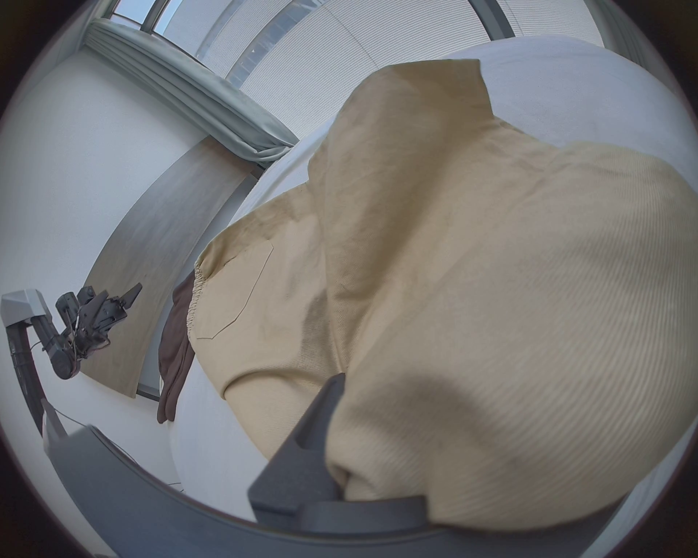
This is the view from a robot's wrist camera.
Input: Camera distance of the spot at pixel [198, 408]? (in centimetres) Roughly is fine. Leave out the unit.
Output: 19
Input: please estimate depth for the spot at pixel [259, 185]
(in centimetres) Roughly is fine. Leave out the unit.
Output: 88
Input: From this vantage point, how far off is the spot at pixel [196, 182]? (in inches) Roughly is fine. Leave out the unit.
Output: 31
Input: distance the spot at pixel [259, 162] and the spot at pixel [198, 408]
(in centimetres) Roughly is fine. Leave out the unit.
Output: 132
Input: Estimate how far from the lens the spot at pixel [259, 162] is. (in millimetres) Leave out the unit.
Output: 1030
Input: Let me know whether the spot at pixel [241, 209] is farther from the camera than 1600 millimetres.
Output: no
